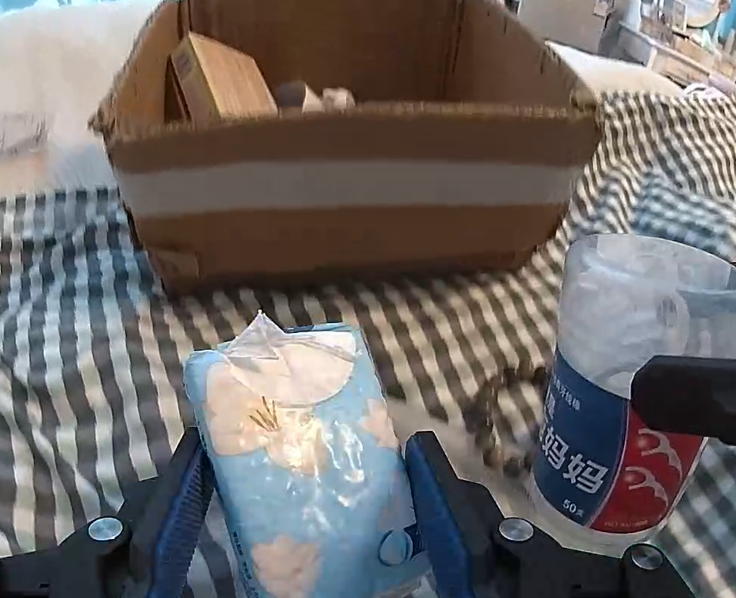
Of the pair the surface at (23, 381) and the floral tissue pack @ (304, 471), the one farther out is the surface at (23, 381).
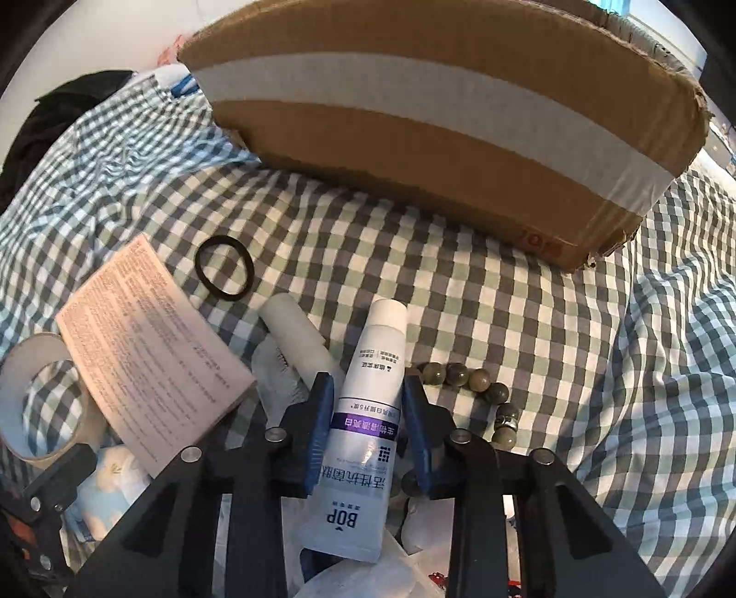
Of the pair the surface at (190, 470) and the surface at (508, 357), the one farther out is the surface at (508, 357).
